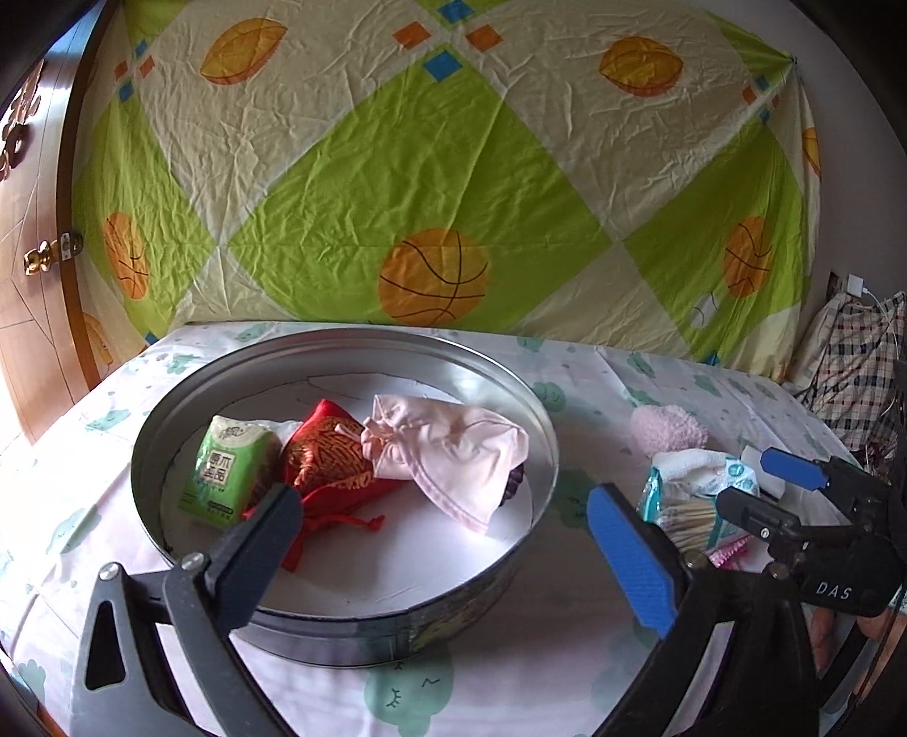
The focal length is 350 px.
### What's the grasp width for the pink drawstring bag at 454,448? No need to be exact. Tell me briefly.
Something like 9 cm.

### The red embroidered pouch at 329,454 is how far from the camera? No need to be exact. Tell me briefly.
Depth: 20 cm.

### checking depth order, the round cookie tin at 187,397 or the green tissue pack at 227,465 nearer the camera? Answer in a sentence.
The green tissue pack is closest.

